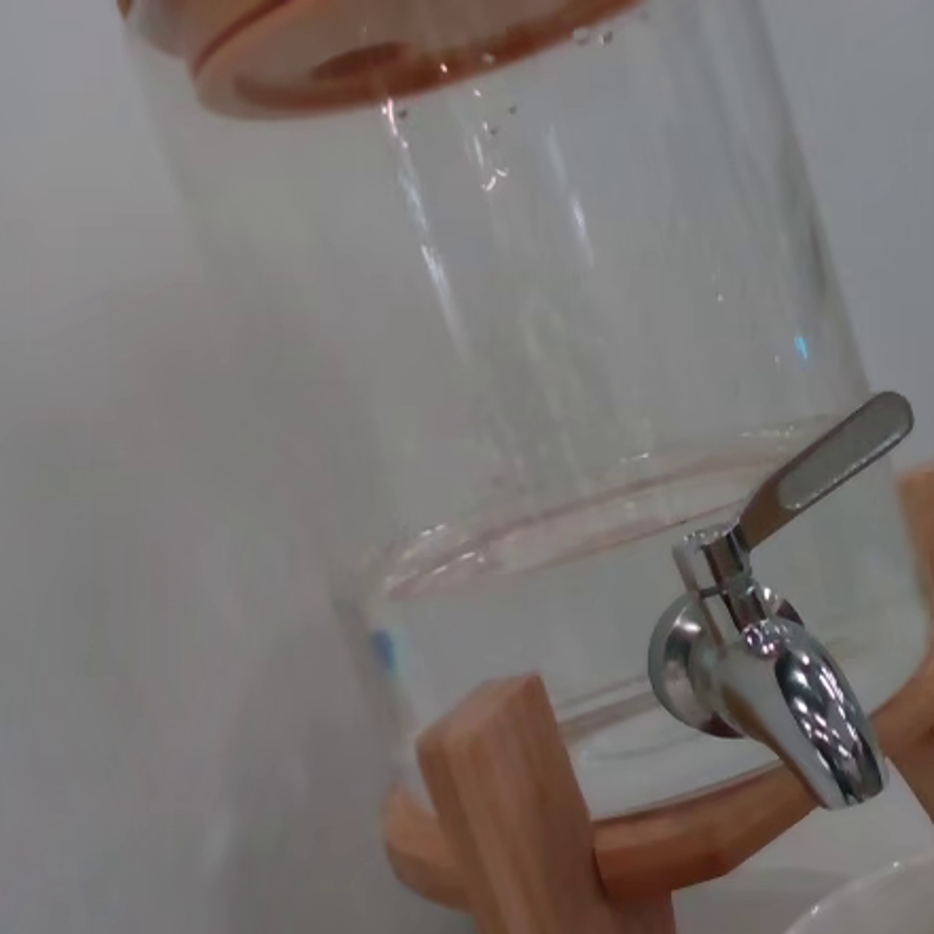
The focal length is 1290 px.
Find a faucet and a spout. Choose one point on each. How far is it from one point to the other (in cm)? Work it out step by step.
Faucet: at (740, 668), depth ≈ 24.6 cm
Spout: at (782, 689), depth ≈ 23.9 cm
Offset in the image plane ≈ 0.8 cm
Depth offset = 24.6 - 23.9 = 0.7 cm
Total distance = sqrt(offset in the image plane^2 + depth offset^2) = sqrt(0.8^2 + 0.7^2) = 1.1 cm
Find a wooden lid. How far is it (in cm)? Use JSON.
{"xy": [263, 58], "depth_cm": 28.3}
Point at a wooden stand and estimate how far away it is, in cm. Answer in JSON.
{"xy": [564, 890], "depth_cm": 26.1}
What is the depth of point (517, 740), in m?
0.258
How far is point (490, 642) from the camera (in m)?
0.288
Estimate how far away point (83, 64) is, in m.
0.410
